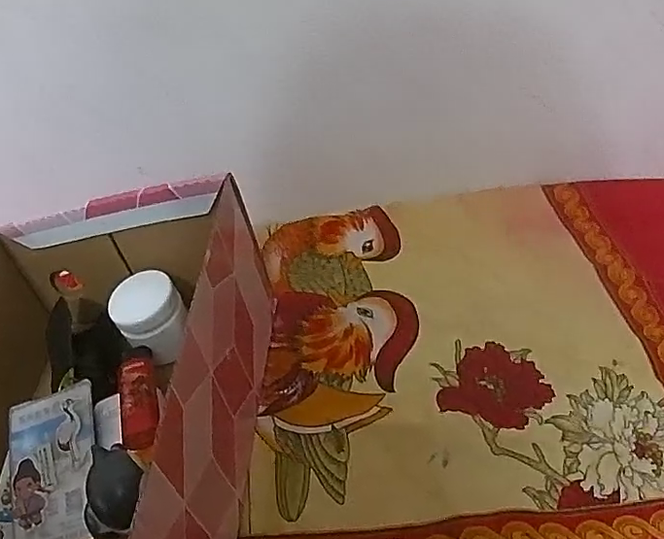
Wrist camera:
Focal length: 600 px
Operator: How far is the spot at (189,47) from me, looking through this camera in m? Just the number.
Robot: 0.334
Operator: I need to know which of the spot at (309,227) and the red flowered cloth at (601,390) is farther from the camera.
Robot: spot at (309,227)
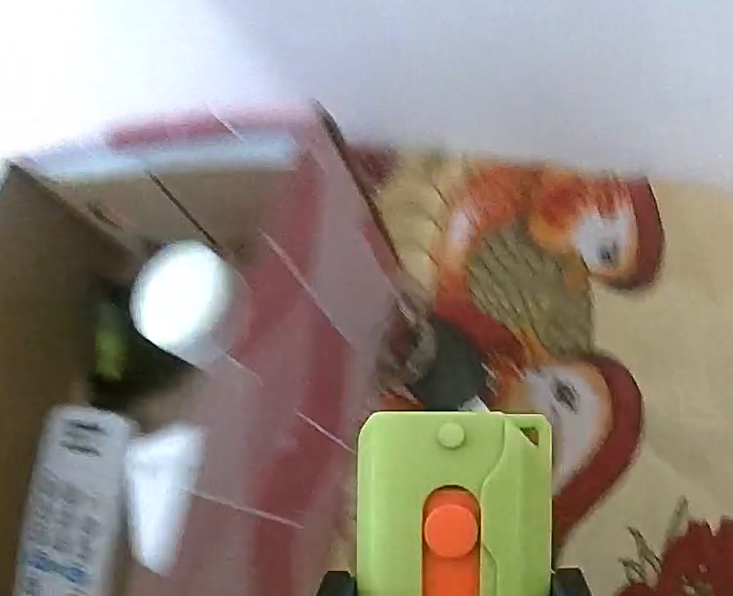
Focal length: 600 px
Operator: How far is the green box cutter at (456,586) from me, looking through this camera in m? Just the number.
Robot: 0.099
Operator: I need to know which of the spot at (706,568) and the black car key at (452,371) is farther from the camera.
Robot: black car key at (452,371)
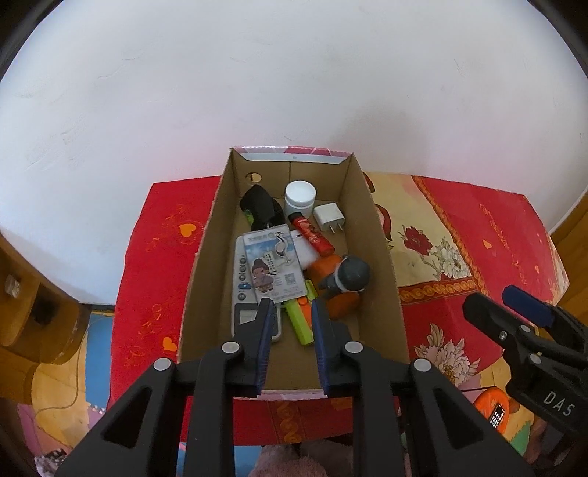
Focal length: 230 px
Operator: How far is the spot at (176,321) from me, looking through this camera in m? Just the number.
Robot: 0.229
Operator: I need to know which of the spot at (210,121) and the spot at (159,67) is farther from the camera.
Robot: spot at (210,121)
